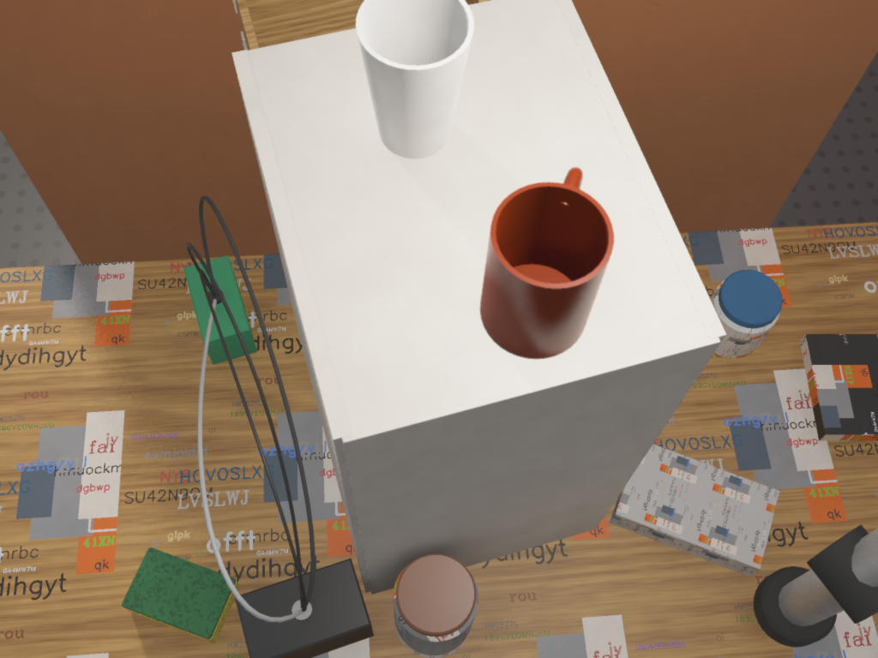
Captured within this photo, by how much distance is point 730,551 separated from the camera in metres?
1.045

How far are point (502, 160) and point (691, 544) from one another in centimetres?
53.9

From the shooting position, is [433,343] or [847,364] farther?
[847,364]

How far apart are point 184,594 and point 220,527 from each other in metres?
0.089

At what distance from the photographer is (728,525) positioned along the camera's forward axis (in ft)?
3.469

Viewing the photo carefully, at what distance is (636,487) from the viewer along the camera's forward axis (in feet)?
3.522

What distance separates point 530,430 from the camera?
70.1 cm

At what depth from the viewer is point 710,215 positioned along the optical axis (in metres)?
1.610

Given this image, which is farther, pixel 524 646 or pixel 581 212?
pixel 524 646

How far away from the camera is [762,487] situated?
1077mm

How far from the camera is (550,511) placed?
0.949m

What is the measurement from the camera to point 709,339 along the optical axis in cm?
65.0

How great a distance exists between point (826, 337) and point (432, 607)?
0.592 m

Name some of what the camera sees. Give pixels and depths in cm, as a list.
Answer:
- box [843, 385]: 114.9 cm

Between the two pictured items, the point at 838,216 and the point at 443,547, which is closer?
the point at 443,547

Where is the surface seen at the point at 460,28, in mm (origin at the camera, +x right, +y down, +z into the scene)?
(14, -195, 642)

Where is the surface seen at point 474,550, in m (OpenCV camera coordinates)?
(0.036, 0.226, 1.005)

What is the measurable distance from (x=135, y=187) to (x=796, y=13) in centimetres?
91.5
